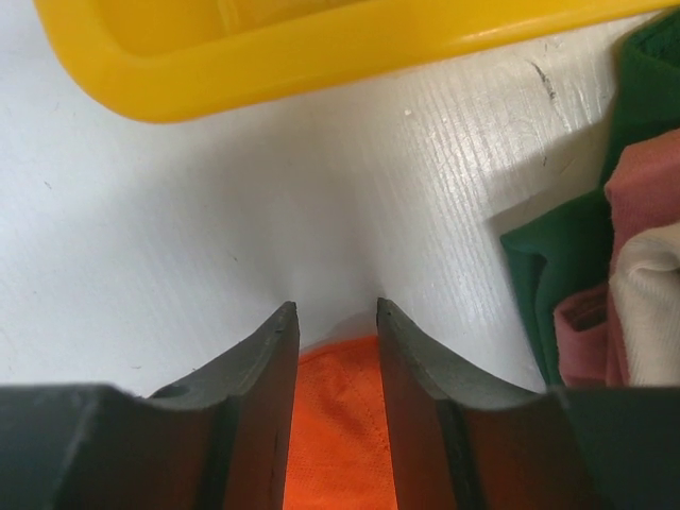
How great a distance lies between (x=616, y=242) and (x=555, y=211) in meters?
0.022

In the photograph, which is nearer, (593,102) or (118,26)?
(118,26)

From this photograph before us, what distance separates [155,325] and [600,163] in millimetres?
168

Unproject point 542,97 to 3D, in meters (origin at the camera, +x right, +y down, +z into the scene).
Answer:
(0.062, -0.050, 0.129)

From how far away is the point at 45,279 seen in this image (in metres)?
0.162

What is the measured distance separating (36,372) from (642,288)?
0.709ft

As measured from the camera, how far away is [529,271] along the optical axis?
5.23 inches

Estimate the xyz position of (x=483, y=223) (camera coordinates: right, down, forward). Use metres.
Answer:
(0.048, -0.012, 0.142)

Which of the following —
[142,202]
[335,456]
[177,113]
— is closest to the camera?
[177,113]

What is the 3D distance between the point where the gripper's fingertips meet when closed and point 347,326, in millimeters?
11

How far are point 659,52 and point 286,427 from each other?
0.148 metres

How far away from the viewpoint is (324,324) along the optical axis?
6.19 inches

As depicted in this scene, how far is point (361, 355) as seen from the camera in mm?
158

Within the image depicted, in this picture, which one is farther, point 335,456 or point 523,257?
point 335,456

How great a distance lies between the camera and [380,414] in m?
0.165

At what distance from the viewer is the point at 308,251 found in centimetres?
14.9

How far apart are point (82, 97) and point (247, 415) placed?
128 millimetres

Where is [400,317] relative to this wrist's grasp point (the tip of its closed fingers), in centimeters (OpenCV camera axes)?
(1.9, 0.0, -2.3)

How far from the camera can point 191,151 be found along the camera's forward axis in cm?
14.2

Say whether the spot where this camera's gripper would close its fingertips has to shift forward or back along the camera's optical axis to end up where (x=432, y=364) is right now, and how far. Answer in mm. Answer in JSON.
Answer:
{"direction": "back", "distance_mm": 61}

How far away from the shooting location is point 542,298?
0.131 meters

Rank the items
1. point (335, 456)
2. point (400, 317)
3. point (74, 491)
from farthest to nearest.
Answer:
point (335, 456)
point (400, 317)
point (74, 491)

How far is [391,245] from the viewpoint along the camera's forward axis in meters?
0.146

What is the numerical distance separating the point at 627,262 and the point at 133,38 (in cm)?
11.1

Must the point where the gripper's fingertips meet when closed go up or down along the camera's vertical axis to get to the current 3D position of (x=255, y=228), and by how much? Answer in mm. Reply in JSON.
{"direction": "up", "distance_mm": 28}

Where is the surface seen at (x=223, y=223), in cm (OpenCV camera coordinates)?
(-4.3, -1.2, 14.9)
